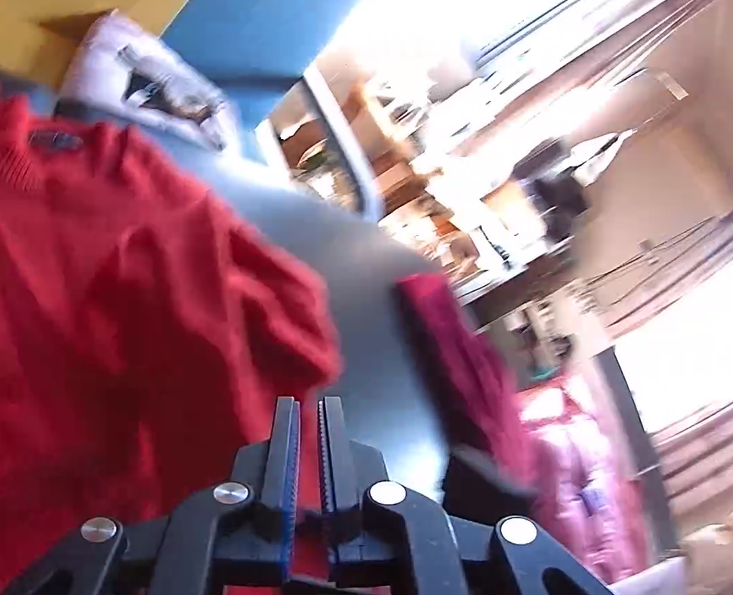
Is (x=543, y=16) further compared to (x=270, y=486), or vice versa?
(x=543, y=16)

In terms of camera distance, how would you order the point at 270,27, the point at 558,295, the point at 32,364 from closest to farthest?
1. the point at 32,364
2. the point at 270,27
3. the point at 558,295

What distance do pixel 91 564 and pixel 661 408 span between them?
3.319m

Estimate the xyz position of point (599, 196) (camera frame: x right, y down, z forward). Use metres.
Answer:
(1.752, -0.730, 2.776)

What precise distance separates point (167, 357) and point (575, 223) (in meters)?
2.838

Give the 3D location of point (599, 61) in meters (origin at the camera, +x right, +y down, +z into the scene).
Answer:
(0.991, -0.945, 1.370)

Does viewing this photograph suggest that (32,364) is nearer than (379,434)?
Yes

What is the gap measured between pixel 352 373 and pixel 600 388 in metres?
2.782

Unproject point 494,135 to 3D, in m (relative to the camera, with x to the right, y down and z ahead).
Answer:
(0.558, -0.677, 1.668)

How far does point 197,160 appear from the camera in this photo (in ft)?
1.339

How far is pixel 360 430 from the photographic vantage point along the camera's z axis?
415 mm

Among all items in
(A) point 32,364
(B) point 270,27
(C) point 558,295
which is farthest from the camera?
(C) point 558,295

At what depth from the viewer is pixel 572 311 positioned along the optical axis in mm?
2849

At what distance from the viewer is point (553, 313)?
290.1cm

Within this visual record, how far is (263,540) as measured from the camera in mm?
69

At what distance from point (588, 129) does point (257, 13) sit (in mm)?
1715

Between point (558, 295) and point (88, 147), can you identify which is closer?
point (88, 147)

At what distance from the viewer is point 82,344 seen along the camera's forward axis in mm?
199

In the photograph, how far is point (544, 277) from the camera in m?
2.852

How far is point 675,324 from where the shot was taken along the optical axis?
2.454 metres

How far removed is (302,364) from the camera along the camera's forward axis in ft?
1.136

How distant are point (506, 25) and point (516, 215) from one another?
1.004m

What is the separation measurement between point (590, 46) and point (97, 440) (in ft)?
6.292
